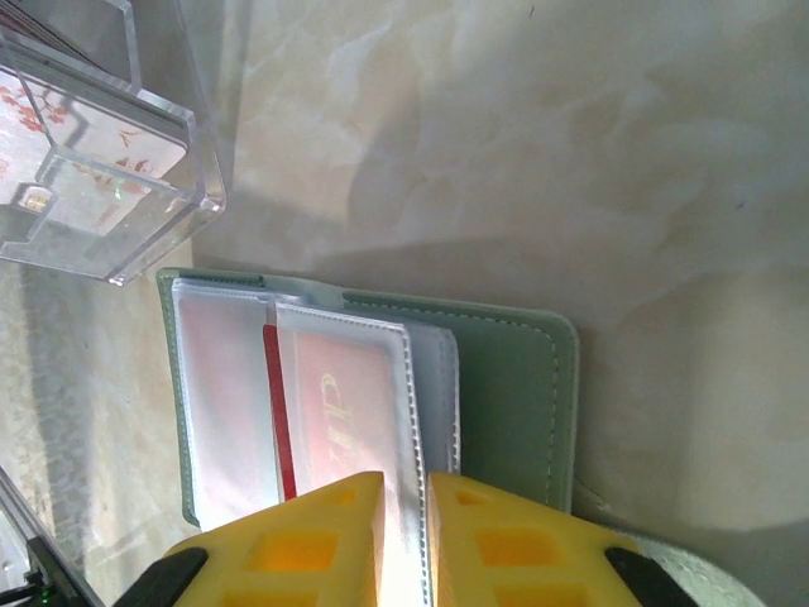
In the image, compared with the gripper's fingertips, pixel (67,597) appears lower.
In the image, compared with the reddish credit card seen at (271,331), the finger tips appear lower.
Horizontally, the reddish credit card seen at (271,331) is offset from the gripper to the left.
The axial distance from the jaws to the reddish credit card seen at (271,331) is 51 mm.
